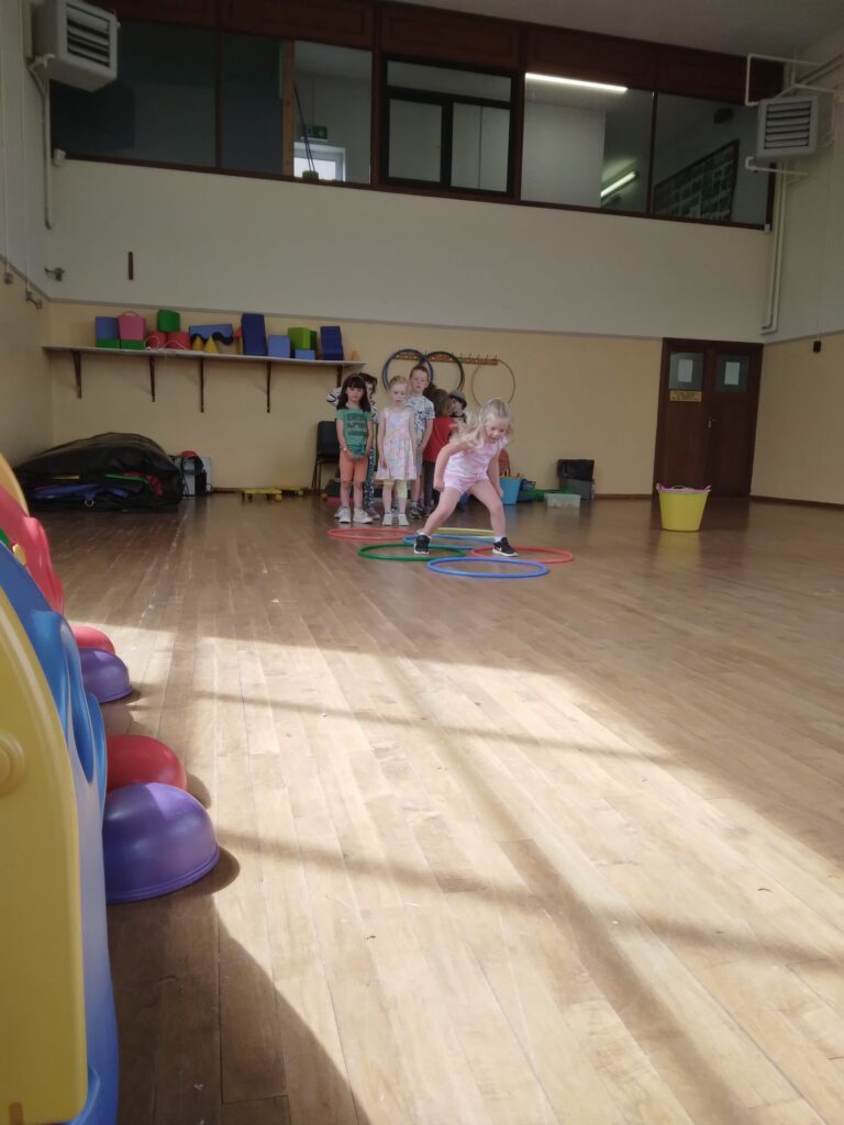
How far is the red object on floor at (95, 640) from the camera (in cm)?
241.3
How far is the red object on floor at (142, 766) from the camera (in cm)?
155.2
